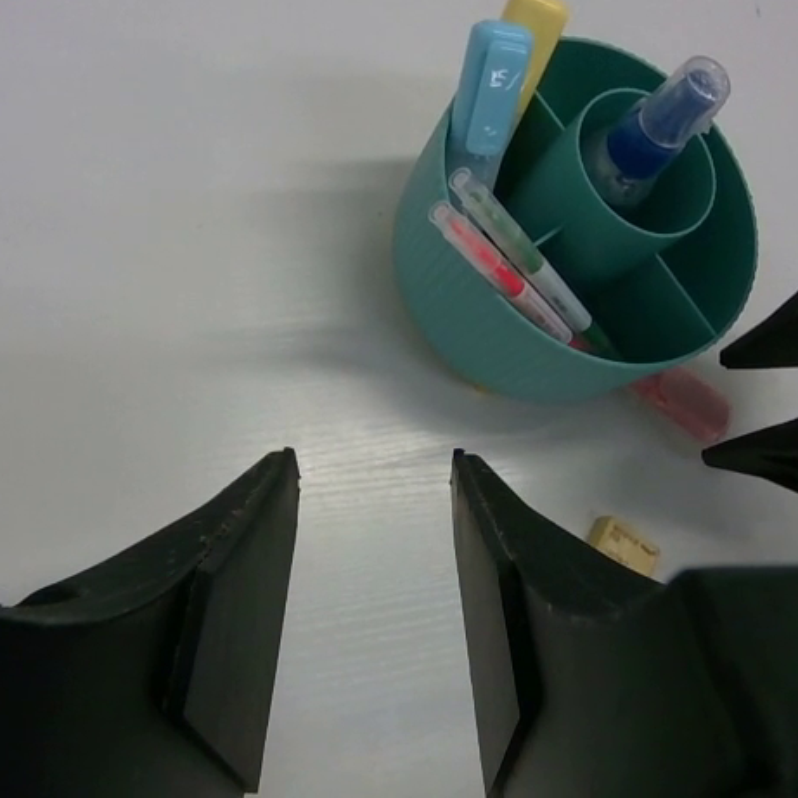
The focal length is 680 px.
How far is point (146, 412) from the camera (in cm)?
28.9
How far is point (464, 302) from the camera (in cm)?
26.5
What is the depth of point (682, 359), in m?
0.258
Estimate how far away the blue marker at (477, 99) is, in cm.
24.8
